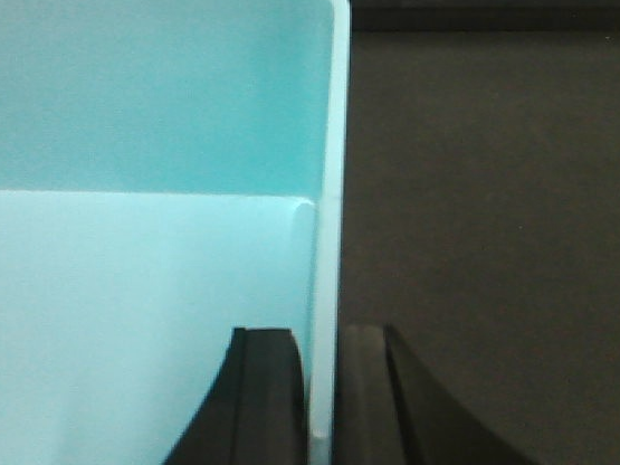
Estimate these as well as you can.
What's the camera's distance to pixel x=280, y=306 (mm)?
227 mm
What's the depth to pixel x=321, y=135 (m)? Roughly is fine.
0.19 m
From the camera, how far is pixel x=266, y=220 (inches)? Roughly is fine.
10 in
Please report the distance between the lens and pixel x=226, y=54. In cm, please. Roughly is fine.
18 cm
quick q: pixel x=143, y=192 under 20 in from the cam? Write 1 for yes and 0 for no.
1
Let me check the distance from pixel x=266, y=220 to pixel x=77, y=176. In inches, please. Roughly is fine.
3 in
